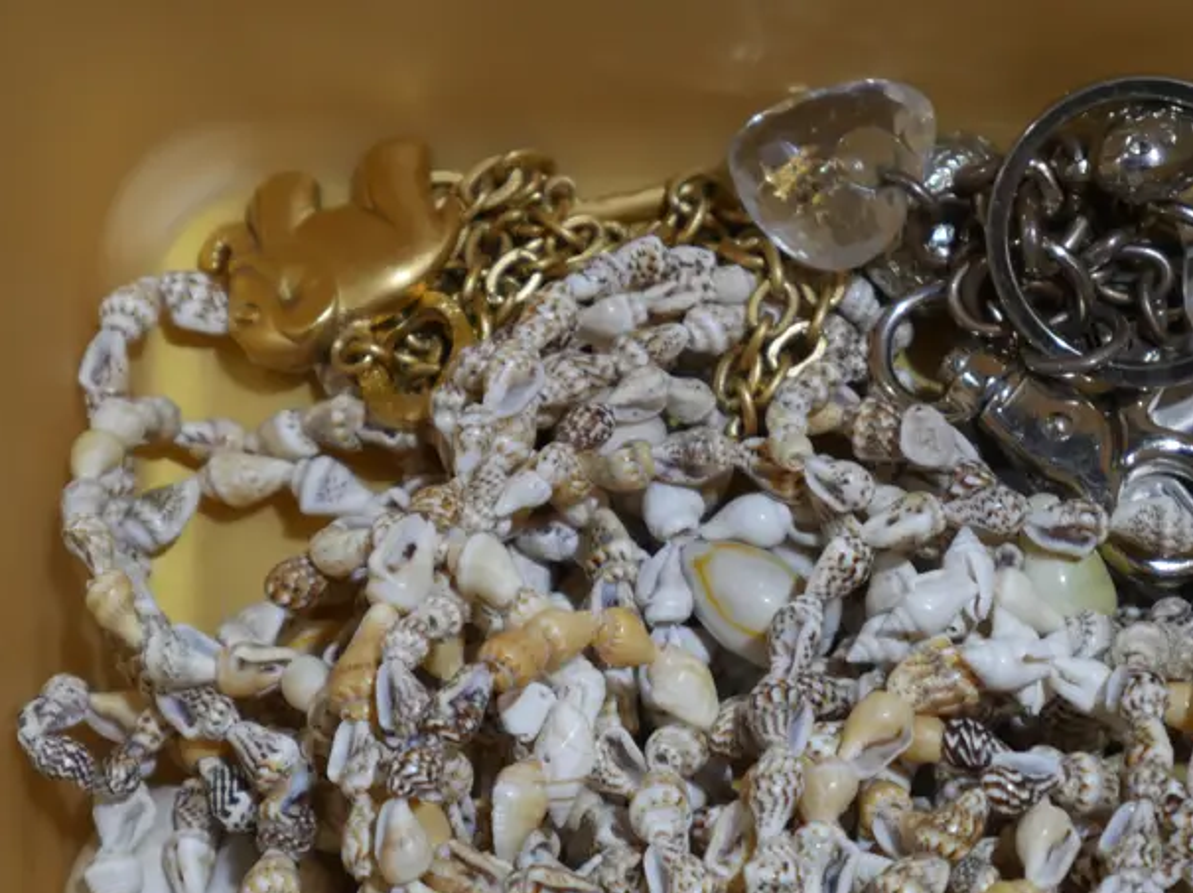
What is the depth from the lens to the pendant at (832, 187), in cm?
45.8
